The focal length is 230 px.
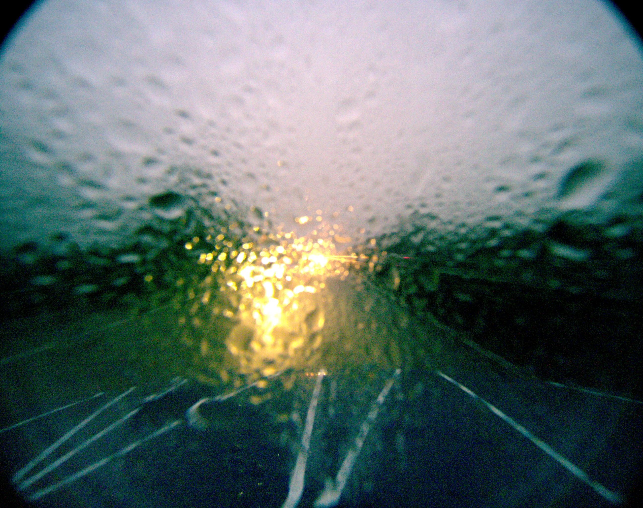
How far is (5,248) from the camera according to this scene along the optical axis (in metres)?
10.8

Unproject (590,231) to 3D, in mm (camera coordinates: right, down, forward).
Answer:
(20270, -1873, 17075)

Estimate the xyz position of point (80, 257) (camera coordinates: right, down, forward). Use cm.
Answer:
(-1362, 3, 1269)

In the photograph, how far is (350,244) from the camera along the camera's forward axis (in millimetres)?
4277

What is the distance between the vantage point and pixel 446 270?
22.2ft

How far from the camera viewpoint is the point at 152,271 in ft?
55.3

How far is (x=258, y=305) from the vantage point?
7705mm

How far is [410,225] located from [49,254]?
157 feet

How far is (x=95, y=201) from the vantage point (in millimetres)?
11217

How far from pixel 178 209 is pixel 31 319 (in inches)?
565

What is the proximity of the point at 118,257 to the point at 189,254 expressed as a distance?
6.97 meters

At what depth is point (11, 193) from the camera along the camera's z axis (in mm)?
11338

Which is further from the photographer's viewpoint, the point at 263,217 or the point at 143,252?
the point at 263,217

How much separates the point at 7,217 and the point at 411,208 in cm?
5379

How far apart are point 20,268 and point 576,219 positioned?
3644 centimetres

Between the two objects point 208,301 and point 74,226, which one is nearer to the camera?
point 208,301

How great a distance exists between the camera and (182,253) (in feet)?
68.5

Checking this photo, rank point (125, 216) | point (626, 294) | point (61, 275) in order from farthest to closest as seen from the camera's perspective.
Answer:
point (125, 216), point (61, 275), point (626, 294)

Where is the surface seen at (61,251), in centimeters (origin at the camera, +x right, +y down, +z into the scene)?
(-1362, -29, 1176)

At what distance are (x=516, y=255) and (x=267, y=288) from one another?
29.7 metres

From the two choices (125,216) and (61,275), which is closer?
(61,275)

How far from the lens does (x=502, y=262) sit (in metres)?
25.3

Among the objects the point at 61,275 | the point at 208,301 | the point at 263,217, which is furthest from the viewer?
the point at 263,217
